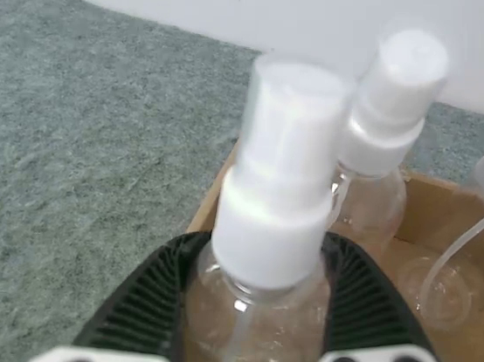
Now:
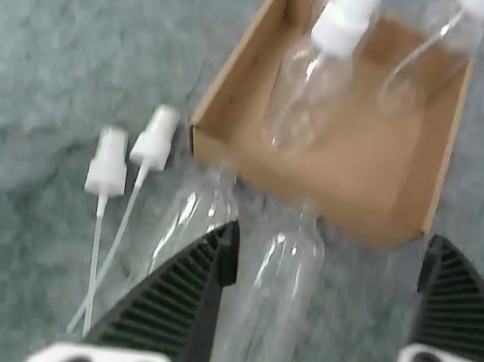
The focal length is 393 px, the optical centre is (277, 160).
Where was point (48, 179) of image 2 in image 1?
out of view
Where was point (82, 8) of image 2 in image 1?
out of view
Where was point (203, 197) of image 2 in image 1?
out of view
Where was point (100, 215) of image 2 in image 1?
out of view
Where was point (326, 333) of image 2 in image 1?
out of view
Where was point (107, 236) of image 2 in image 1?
out of view
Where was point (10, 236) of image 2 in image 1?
out of view
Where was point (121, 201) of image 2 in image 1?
out of view
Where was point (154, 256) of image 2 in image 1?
out of view
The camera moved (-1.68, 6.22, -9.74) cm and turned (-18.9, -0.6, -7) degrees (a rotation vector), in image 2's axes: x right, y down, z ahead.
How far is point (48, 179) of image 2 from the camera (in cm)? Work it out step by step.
Same point in image 1: out of view, so can't triangulate
Estimated depth: about 25.4 cm
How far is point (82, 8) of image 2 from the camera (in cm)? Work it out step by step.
Same point in image 1: out of view, so can't triangulate
Estimated depth: about 30.8 cm
